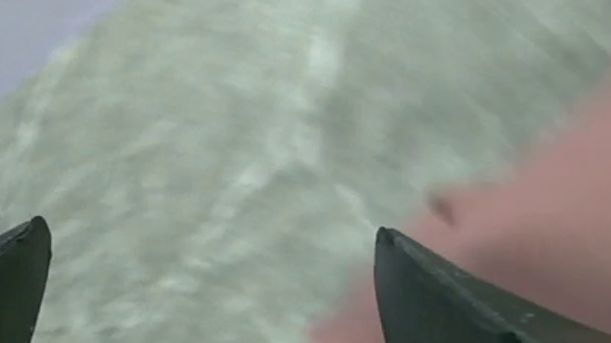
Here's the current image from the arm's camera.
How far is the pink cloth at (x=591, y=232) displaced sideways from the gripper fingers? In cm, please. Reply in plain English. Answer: I'd say 12.8 centimetres to the right.
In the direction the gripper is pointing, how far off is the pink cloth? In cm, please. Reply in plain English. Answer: 2.7 centimetres forward.
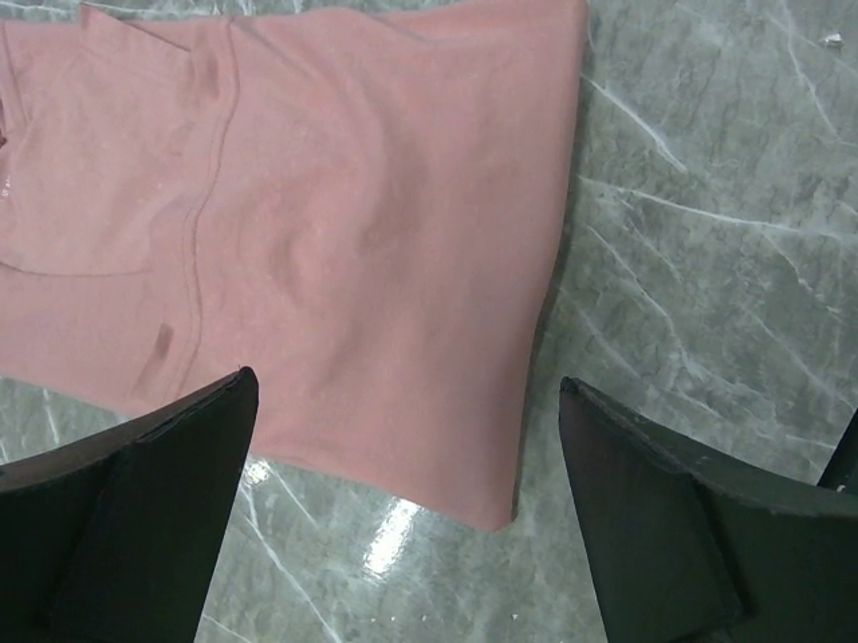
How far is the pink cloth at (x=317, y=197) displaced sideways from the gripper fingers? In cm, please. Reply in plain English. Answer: I'd say 5.2 centimetres to the left.
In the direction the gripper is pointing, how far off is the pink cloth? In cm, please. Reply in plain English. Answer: 13.7 centimetres forward.
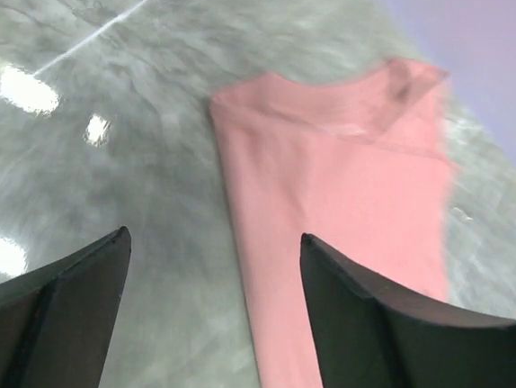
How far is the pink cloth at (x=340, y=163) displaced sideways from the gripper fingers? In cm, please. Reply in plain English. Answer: I'd say 10.8 centimetres to the right.
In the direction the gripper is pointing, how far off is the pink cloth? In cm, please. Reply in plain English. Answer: 15.2 centimetres forward.
